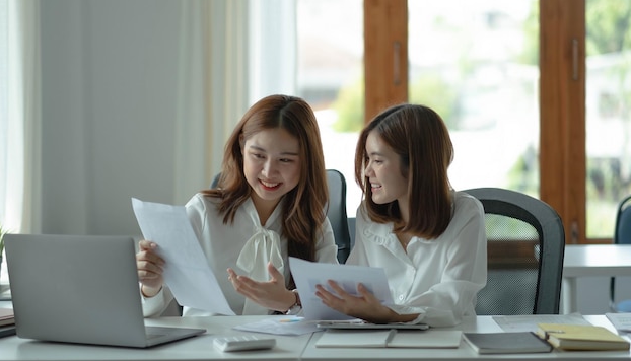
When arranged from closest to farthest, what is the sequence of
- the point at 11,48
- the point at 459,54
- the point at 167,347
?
1. the point at 167,347
2. the point at 11,48
3. the point at 459,54

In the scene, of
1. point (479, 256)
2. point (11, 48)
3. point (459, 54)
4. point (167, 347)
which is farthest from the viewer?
point (459, 54)

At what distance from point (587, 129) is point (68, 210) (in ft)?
8.73

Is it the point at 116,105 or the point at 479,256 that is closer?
the point at 479,256

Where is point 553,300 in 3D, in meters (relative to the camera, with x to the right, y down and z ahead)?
(0.57, 0.29, 2.13)

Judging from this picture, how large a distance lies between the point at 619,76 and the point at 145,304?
333cm

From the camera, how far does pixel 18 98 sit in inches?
154

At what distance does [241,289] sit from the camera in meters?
1.87

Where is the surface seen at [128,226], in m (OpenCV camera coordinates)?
(-0.93, 0.23, 4.39)

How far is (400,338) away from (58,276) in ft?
2.20

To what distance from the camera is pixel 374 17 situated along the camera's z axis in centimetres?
452

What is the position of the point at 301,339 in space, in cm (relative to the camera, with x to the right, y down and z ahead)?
(-3, 31, 173)

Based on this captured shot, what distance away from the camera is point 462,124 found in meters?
4.62

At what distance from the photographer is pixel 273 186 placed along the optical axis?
7.25 feet

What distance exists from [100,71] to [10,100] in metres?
0.58

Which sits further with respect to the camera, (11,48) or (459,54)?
(459,54)

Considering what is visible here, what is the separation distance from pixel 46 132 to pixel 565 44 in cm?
263

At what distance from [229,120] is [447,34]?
1237mm

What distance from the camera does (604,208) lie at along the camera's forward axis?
15.1ft

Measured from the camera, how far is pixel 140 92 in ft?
14.4

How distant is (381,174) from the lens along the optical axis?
84.0 inches

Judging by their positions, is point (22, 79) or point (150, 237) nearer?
point (150, 237)

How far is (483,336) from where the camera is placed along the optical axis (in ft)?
5.56
